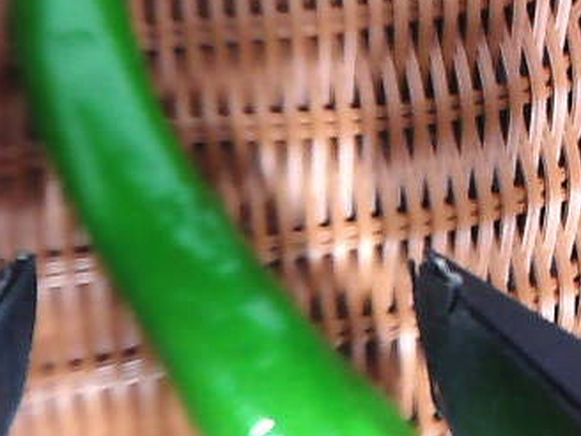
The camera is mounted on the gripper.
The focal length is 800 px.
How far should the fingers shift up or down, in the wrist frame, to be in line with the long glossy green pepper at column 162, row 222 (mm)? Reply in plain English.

Should be 8 mm up.

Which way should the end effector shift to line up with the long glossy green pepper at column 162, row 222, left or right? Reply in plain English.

Left, no doubt.

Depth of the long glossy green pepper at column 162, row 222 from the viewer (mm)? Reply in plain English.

Estimated at 134 mm.

